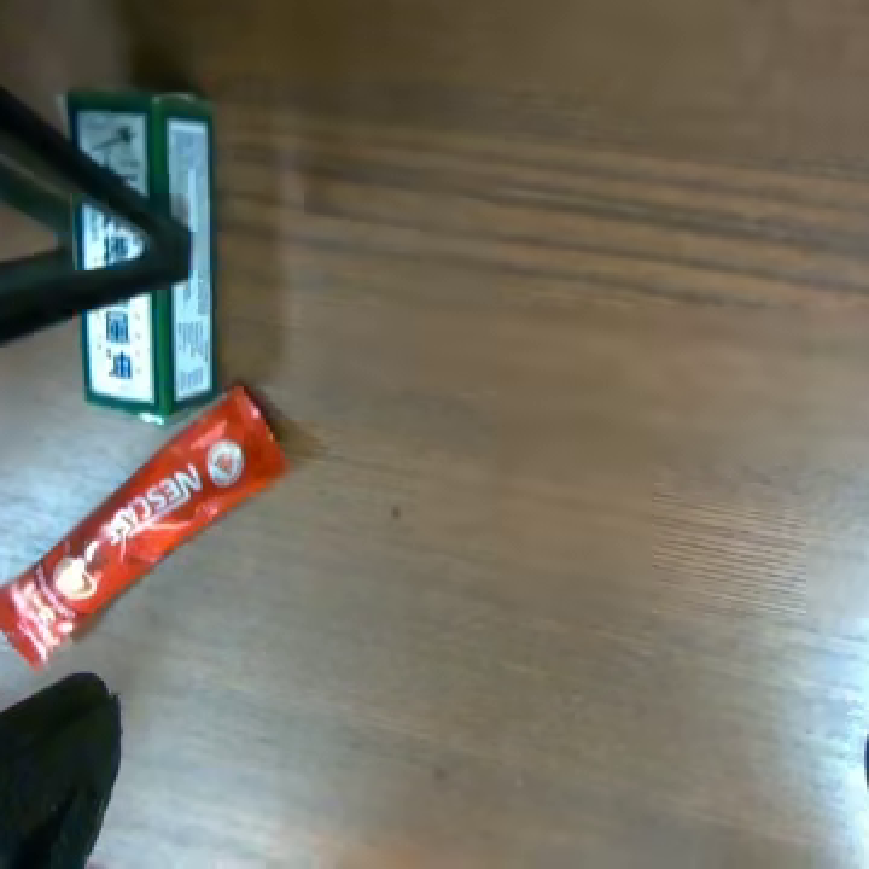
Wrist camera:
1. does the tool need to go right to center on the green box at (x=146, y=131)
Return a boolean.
false
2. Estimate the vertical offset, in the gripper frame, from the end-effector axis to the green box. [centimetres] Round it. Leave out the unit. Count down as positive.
-6
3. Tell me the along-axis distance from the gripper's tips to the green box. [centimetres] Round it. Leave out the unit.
16
